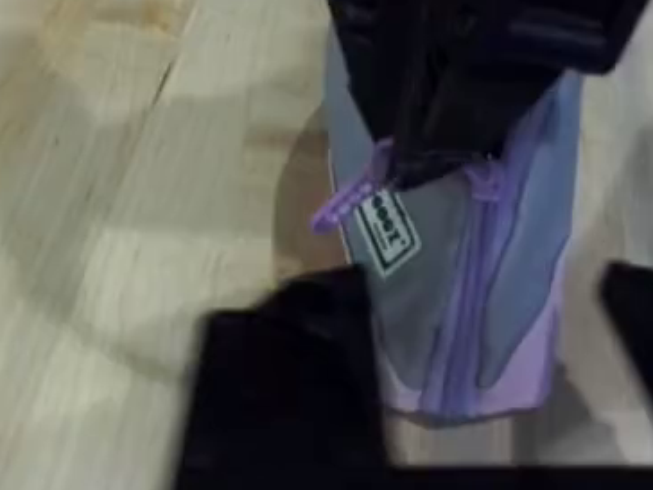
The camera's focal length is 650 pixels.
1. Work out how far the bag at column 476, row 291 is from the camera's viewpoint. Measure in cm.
20.2 cm.
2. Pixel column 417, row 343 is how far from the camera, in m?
0.218 m.
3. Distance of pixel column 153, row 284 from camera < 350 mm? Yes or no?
Yes.
